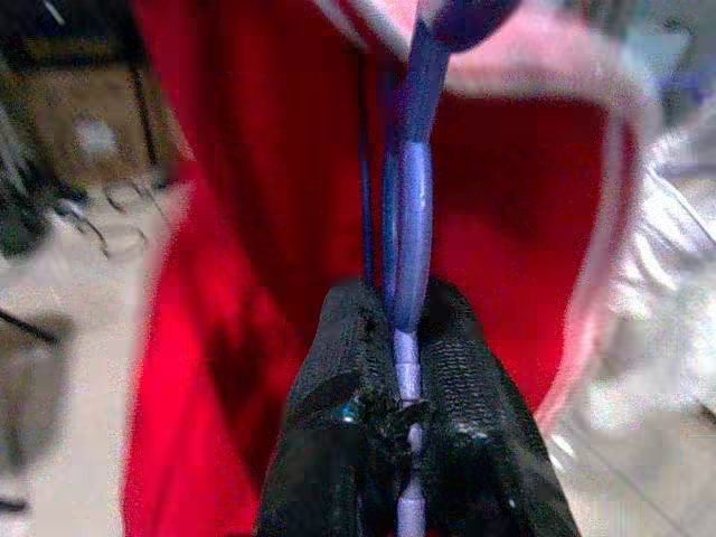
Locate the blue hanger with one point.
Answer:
[412, 223]

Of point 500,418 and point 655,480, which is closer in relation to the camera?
point 500,418

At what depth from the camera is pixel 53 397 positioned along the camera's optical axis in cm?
92.2

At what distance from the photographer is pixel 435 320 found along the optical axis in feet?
0.242

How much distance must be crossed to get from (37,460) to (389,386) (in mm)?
1046

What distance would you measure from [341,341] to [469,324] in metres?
0.021

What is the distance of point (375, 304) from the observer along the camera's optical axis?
7.7 cm

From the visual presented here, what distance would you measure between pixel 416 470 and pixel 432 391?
11mm

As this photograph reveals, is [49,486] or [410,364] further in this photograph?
[49,486]

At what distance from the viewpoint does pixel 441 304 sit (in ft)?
0.251

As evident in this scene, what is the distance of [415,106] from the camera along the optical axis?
64 millimetres

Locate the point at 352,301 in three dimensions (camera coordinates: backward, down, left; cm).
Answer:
(-7.7, 0.7, 0.1)

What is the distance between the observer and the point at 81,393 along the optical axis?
0.931 meters

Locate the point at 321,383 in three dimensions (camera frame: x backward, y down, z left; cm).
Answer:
(-6.3, 1.7, 0.5)

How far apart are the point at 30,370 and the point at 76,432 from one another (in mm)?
197

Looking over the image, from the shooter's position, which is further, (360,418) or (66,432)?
(66,432)

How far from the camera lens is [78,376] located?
37.66 inches

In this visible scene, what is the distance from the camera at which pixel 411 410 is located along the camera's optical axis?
6.2 centimetres
